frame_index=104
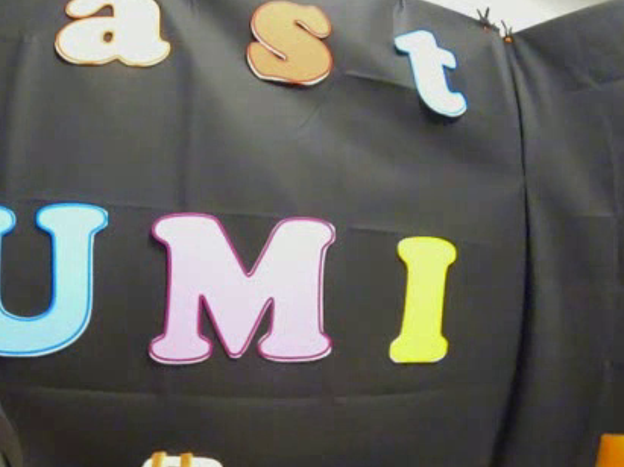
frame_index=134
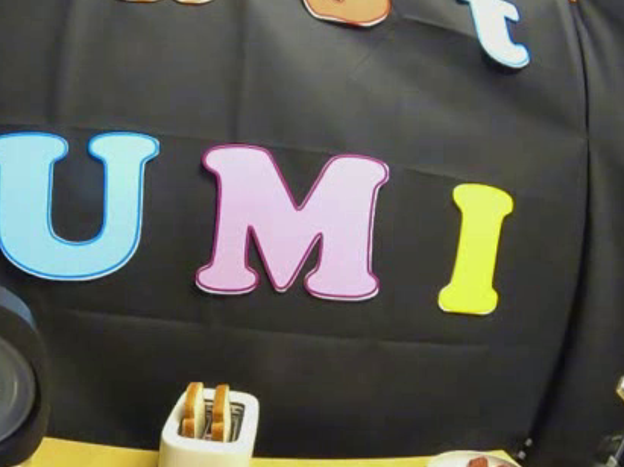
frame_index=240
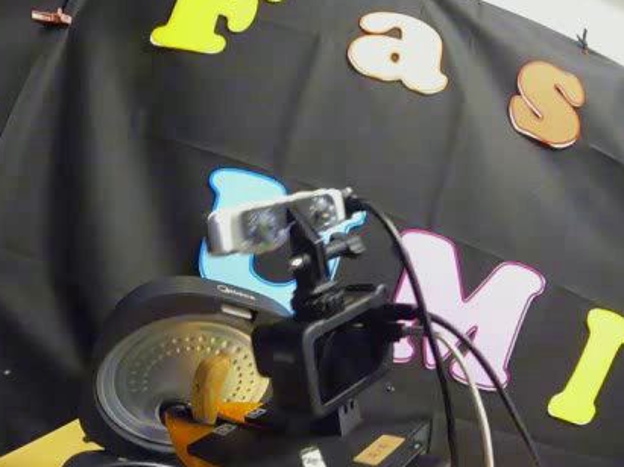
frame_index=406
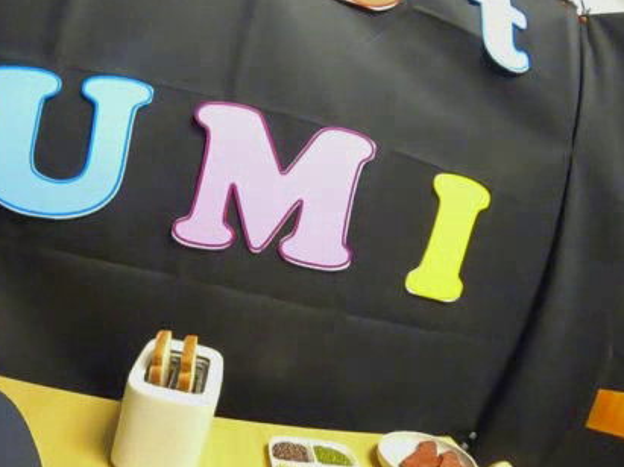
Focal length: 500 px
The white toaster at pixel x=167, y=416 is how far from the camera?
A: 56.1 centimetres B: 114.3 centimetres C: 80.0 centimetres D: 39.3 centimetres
A
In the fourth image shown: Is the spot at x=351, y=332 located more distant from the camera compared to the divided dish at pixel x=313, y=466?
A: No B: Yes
B
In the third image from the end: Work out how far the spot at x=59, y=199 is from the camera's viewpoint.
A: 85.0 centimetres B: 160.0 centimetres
A
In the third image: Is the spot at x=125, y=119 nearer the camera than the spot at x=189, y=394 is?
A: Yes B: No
B
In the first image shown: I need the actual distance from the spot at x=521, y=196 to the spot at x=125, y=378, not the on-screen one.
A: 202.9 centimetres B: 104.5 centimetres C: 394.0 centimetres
B
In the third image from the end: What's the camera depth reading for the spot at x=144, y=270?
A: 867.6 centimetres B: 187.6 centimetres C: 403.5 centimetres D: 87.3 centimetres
D
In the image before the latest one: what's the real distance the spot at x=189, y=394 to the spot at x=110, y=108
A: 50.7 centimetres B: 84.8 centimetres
B
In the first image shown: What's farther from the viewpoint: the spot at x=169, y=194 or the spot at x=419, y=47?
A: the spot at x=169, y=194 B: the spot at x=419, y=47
B
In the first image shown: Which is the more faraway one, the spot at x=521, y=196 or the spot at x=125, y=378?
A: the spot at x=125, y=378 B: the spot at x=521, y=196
B
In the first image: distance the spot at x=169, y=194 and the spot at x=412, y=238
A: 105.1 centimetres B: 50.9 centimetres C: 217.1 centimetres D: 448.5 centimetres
B
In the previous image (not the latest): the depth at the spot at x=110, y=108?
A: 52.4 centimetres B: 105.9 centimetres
B
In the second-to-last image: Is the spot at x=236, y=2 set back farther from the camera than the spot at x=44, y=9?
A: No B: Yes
B
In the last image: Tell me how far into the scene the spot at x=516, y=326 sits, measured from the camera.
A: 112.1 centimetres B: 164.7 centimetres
A
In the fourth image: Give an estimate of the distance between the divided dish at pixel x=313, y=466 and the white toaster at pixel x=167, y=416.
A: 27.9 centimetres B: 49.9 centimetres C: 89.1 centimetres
A
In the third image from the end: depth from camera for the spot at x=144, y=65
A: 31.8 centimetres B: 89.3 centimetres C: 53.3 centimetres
B
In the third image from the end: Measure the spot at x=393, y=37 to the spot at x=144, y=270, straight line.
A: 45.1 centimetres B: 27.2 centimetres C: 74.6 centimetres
C
